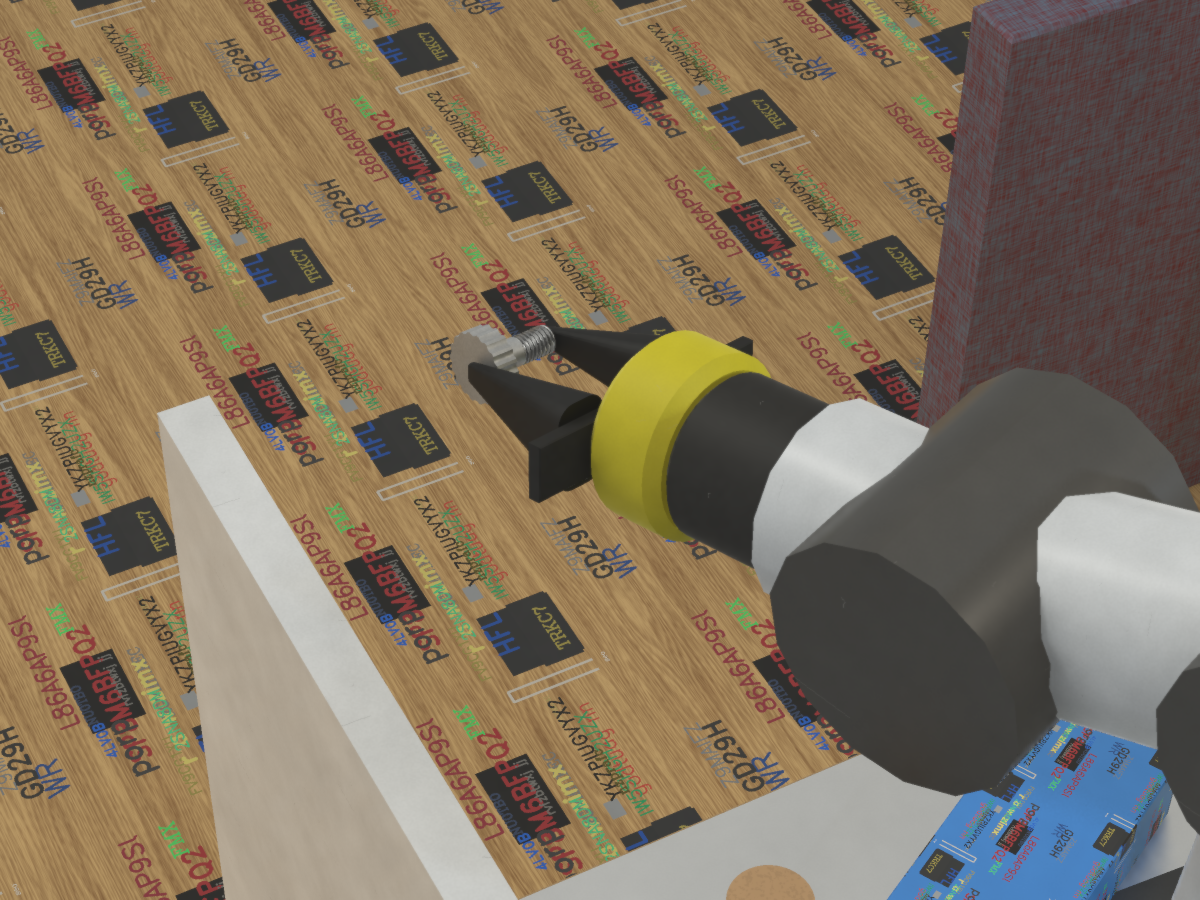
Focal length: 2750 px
The depth of point column 598, row 670 exceeds that of point column 1061, row 749 by 4.2 ft.
The camera is separated from the bolt at pixel column 497, row 351 by 3.3 ft.
The z-distance from the camera to point column 908, row 888 is 4.1 ft.
The range from the camera to point column 948, row 887 is 4.1 ft.
